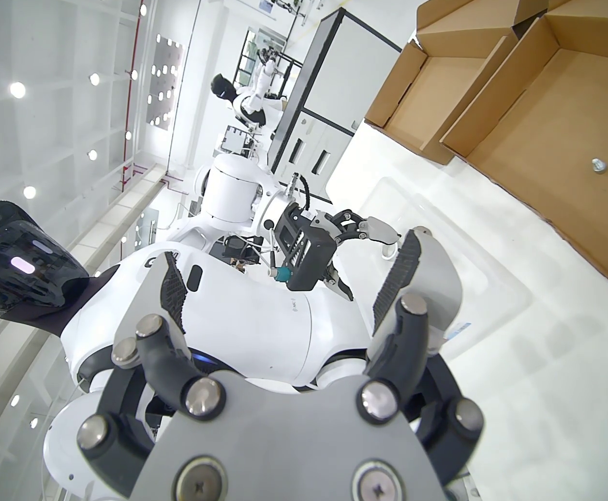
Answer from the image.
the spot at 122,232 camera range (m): 5.07
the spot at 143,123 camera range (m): 5.22
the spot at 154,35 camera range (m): 4.22
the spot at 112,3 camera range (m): 3.41
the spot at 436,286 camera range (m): 0.08
